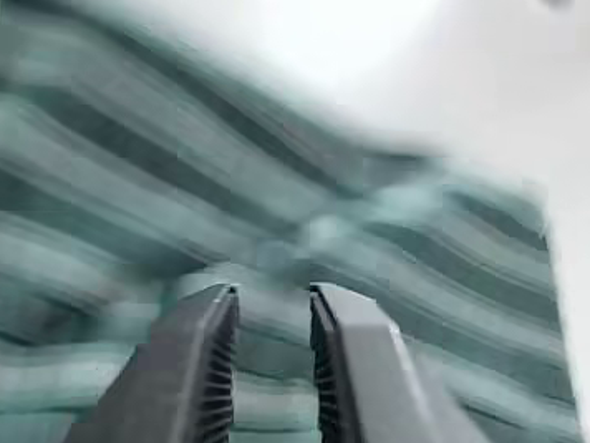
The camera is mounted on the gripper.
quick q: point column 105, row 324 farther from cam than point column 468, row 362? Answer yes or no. no
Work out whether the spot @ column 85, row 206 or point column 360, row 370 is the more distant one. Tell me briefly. That's the spot @ column 85, row 206.
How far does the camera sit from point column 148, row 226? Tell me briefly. Close to 178 millimetres.
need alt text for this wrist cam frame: A dark two-finger gripper over a rumpled green and grey striped cloth on a white surface.
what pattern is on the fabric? stripes in light and dark shades
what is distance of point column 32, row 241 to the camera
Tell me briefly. Close to 153 millimetres.
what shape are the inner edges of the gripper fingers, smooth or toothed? toothed, with small ridges
